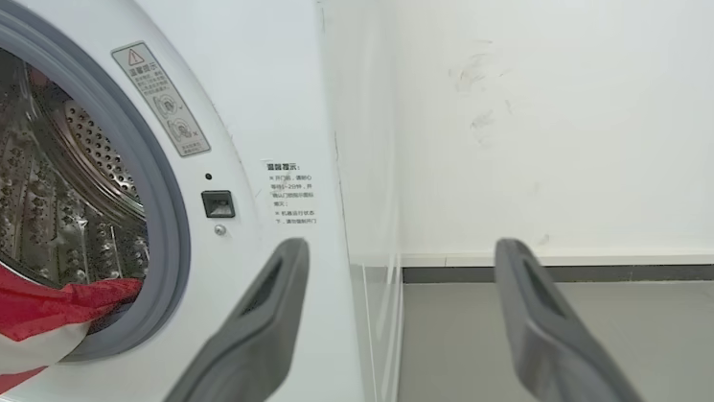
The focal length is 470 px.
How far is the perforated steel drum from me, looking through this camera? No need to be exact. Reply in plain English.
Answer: 66 cm or so.
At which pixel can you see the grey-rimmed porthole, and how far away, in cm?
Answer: (164, 202), 38 cm
